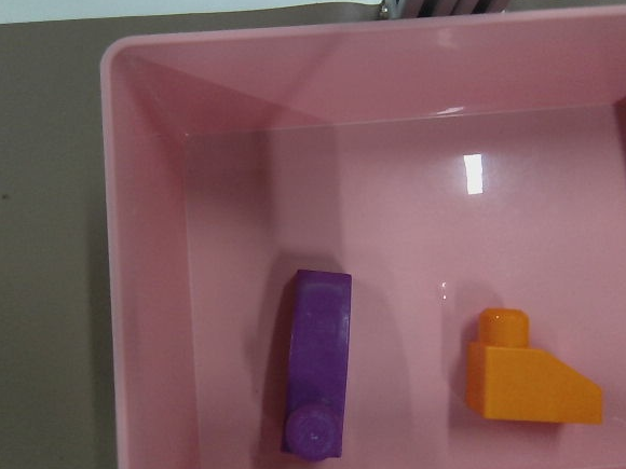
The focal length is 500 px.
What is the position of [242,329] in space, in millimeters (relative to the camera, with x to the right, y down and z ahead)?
(-42, 56, 298)

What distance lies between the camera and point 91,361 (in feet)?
0.975

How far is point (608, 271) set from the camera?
1.011ft

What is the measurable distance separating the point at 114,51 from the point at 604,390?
0.321 meters

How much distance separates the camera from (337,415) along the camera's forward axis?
25.7 cm

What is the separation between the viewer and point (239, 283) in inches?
11.88

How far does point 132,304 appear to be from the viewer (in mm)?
210

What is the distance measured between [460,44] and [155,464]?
0.235 meters

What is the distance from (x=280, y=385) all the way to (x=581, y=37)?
0.241 meters

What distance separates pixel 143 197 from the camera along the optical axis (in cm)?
23.5

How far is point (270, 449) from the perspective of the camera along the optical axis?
11.41 inches

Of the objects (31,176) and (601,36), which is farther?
(31,176)

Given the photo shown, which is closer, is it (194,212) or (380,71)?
(380,71)

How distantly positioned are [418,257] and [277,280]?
0.284ft

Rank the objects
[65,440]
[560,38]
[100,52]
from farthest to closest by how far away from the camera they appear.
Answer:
[100,52], [65,440], [560,38]

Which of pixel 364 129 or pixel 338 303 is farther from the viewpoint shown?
pixel 364 129

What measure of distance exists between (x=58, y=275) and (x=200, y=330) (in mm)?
93

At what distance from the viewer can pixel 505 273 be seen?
30.7cm

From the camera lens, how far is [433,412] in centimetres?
29.5

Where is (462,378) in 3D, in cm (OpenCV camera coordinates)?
(8.8, 8.5, 29.8)

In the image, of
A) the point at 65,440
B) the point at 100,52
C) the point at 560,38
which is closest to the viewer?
the point at 560,38

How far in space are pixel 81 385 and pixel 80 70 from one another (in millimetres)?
197

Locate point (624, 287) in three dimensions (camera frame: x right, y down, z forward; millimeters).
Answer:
(190, 32, 307)
